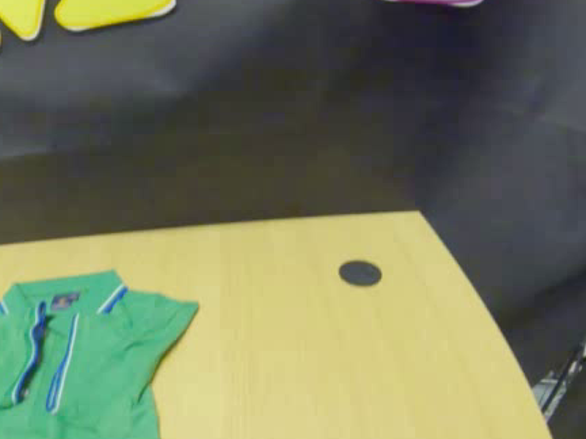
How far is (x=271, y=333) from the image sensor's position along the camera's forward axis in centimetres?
44.6

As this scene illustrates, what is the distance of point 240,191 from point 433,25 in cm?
37.5

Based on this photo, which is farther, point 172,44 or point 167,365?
point 172,44

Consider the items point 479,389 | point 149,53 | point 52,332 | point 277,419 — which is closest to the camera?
point 277,419

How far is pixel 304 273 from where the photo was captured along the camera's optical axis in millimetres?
544

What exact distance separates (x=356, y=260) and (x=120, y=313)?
0.309 meters

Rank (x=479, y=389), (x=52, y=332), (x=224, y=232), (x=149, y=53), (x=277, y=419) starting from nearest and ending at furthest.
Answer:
(x=277, y=419), (x=479, y=389), (x=52, y=332), (x=149, y=53), (x=224, y=232)

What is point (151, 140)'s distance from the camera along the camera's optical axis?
52.6 cm

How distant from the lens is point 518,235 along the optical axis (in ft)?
2.011

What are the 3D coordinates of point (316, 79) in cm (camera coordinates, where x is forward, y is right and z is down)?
(50.6, 3.9, -19.3)

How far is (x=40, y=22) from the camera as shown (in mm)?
420

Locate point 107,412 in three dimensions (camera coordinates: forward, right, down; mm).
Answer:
(332, -162, 201)

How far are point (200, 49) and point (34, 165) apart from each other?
0.952ft

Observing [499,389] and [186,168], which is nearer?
[499,389]

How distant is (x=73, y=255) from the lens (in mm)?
573

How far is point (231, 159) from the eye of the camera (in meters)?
0.563

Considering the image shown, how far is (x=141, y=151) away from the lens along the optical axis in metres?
0.533

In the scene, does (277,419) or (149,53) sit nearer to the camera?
(277,419)

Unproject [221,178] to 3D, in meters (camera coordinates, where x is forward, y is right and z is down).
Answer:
(0.583, -0.094, -0.064)

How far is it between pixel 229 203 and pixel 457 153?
0.341m

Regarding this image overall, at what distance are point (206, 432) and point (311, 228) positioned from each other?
37.8 cm

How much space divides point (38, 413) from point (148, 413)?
0.369ft

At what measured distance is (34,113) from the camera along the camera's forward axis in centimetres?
47.8
